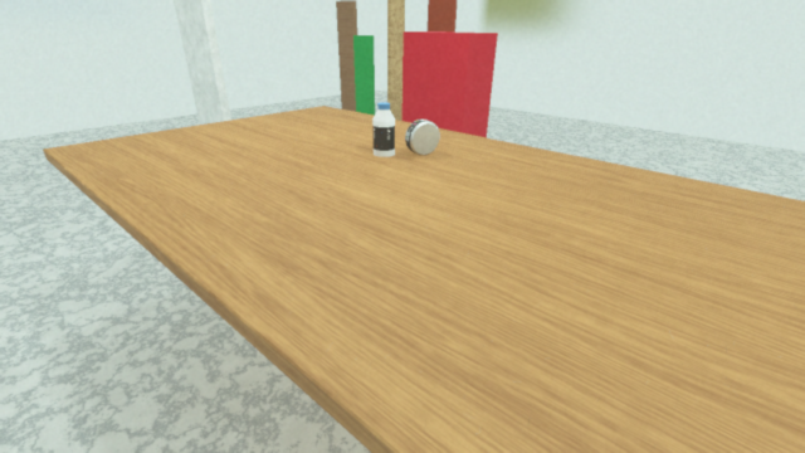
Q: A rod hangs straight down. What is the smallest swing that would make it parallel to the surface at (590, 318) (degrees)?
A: 90
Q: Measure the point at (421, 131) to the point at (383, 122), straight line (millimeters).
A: 97
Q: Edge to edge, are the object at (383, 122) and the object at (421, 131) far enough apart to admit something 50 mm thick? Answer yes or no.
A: no
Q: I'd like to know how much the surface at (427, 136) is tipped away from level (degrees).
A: 90
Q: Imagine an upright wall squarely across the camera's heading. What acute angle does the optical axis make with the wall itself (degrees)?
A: 63
